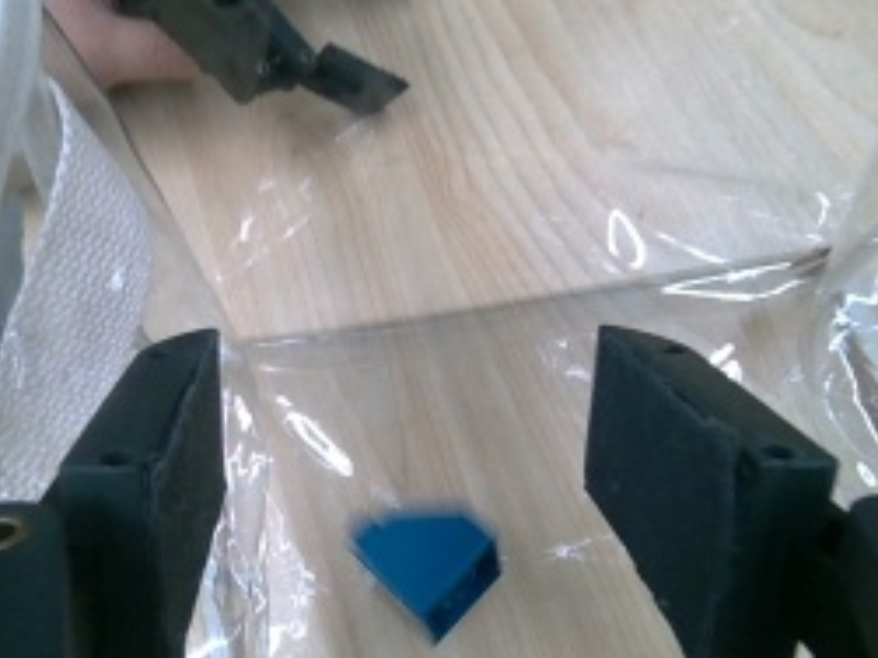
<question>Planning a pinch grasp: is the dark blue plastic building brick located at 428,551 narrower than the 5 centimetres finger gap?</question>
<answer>Yes.</answer>
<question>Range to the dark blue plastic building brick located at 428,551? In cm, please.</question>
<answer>About 25.9 centimetres.</answer>
